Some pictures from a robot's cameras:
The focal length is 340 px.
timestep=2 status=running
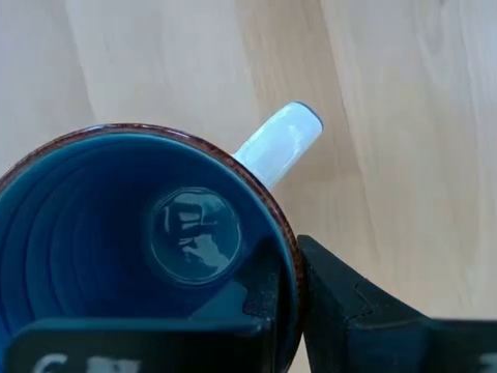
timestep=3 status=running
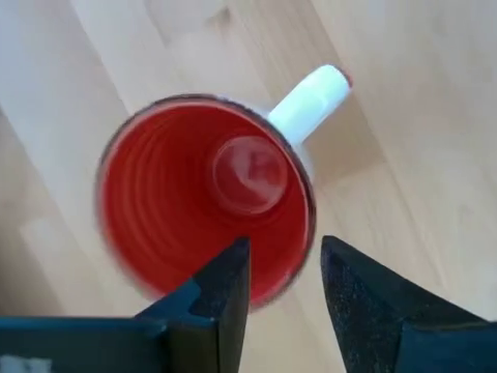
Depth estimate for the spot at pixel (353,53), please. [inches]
7.7 inches

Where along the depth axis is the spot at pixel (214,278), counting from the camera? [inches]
2.9 inches

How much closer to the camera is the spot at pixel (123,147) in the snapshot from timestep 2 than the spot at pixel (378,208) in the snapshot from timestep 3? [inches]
4.3 inches

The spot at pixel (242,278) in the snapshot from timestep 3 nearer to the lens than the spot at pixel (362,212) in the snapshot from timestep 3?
yes

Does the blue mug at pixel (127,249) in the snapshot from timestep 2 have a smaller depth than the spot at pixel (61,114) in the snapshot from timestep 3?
yes

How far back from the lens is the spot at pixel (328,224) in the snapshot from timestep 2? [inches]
7.6 inches

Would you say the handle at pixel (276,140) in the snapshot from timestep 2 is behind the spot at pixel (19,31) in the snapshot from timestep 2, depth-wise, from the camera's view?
no

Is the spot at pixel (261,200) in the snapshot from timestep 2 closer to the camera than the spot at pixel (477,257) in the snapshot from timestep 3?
yes

